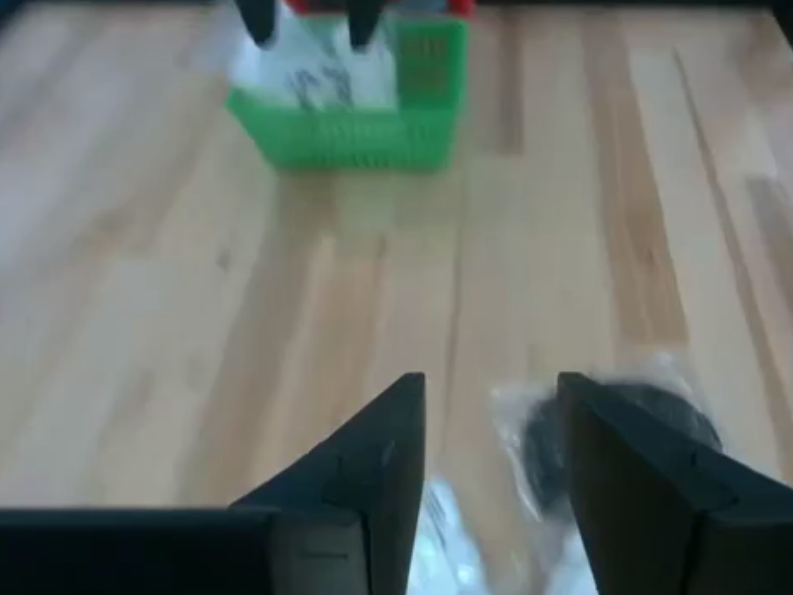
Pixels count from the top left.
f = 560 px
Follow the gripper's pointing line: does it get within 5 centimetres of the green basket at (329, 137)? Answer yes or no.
no

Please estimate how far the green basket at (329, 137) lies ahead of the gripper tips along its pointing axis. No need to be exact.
The green basket at (329, 137): 28 centimetres.

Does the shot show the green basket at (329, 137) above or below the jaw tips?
In the shot, the green basket at (329, 137) is above the jaw tips.

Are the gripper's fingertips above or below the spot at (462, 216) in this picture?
The gripper's fingertips appear below the spot at (462, 216) in the picture.

